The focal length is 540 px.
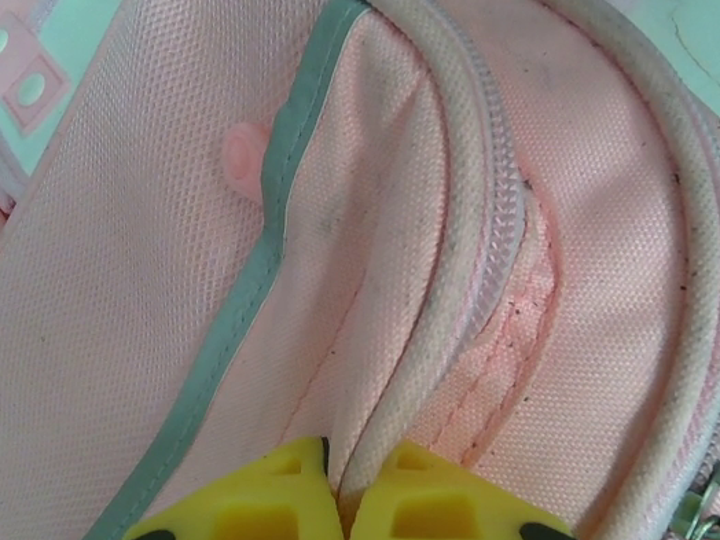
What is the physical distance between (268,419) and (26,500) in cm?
8.1

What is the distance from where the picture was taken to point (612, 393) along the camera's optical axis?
85 mm

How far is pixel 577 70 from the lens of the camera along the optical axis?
9.5 centimetres

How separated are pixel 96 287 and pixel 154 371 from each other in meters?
0.026

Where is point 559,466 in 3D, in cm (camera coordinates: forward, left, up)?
(8.5, -3.1, -3.1)

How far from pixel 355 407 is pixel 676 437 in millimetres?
49

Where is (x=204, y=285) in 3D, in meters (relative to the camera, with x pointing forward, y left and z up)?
(0.110, 0.032, -0.003)

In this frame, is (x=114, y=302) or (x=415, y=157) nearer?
(x=415, y=157)

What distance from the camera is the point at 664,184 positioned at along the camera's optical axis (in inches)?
3.49

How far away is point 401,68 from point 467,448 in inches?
2.34

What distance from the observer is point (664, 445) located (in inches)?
3.21

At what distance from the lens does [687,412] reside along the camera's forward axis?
8.2cm

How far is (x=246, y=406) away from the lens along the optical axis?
0.345 ft

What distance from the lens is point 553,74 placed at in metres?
0.095

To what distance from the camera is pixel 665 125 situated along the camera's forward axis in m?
0.089

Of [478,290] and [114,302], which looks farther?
[114,302]

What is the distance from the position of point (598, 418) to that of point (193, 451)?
80 millimetres

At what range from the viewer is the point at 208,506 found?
0.222 ft

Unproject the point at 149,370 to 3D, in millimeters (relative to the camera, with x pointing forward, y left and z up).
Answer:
(119, 47, -22)

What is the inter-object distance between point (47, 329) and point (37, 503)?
1.75 inches
